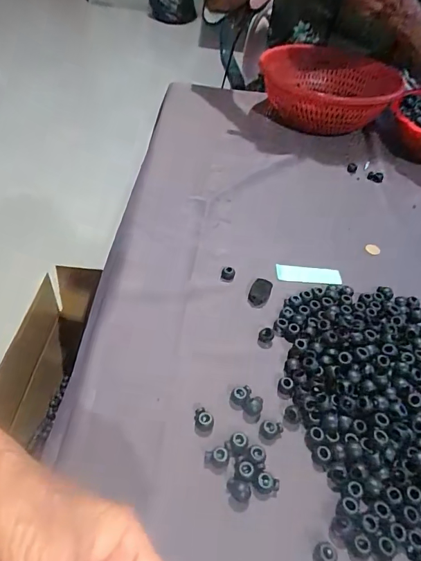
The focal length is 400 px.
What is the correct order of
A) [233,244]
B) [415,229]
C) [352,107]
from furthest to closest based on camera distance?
1. [352,107]
2. [415,229]
3. [233,244]

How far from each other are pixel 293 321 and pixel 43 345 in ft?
1.76

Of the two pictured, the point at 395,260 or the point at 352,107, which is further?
the point at 352,107

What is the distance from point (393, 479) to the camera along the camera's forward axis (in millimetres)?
320

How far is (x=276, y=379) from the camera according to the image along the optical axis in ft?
1.27

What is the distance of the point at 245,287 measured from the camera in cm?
46.3

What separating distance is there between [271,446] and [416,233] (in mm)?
405

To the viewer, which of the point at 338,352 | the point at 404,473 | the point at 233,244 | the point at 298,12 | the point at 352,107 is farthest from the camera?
the point at 298,12

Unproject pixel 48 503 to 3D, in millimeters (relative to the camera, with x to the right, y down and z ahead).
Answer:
(-82, 112, 202)

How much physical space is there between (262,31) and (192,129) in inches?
15.77

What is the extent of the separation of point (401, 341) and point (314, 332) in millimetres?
87

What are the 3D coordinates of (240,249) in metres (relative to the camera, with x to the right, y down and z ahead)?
(0.038, -0.039, 0.508)

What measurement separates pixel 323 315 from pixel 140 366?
0.649ft

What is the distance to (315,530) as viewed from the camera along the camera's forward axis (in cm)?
30.4

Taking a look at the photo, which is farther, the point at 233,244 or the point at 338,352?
the point at 233,244

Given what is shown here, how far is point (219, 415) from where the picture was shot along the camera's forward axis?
36.0cm

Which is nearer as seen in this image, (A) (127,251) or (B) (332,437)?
(B) (332,437)

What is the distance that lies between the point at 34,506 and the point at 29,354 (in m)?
0.61

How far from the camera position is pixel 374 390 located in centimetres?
36.0

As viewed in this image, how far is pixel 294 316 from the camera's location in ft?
1.41

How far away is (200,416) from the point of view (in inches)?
13.59

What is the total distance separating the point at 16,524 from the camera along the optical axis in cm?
19.1

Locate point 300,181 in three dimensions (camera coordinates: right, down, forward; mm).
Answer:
(136, -149, 606)
